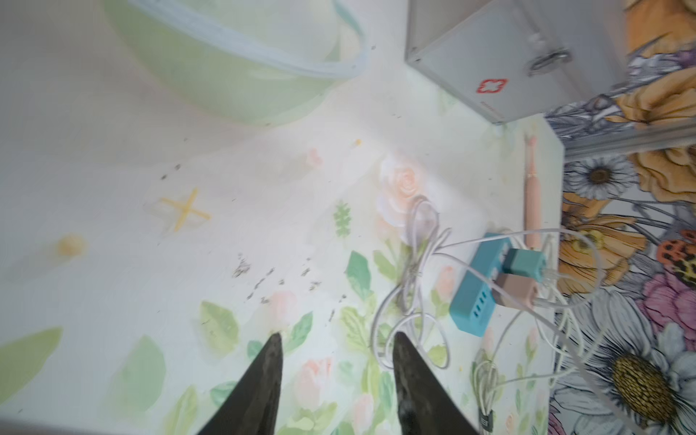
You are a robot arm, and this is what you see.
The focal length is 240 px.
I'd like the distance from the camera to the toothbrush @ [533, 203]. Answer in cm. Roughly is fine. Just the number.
51

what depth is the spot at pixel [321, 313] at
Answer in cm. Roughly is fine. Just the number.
24

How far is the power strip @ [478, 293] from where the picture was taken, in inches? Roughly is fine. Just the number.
14

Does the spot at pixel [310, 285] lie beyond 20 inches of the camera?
no

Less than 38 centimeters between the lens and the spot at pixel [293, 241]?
yes

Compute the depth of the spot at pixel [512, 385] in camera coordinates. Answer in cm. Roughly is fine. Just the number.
46

